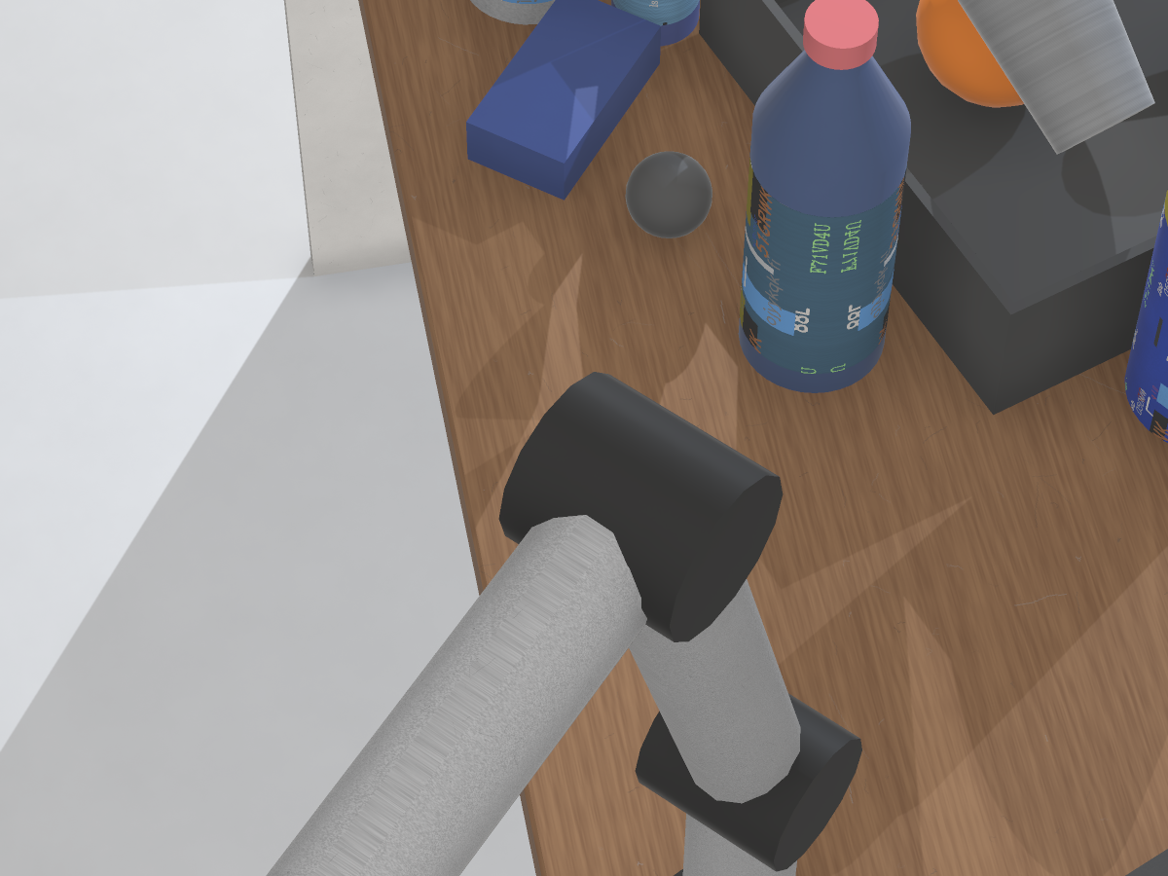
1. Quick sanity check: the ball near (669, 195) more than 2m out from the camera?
No
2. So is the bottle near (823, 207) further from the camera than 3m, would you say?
No
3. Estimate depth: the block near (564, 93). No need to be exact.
About 1.6m
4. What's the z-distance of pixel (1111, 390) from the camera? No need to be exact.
About 1.5m
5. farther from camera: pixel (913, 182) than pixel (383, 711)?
No
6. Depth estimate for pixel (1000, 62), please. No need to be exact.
About 1.5m
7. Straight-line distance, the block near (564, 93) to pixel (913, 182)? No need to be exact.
About 0.2m
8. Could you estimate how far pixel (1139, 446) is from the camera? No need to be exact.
About 1.5m
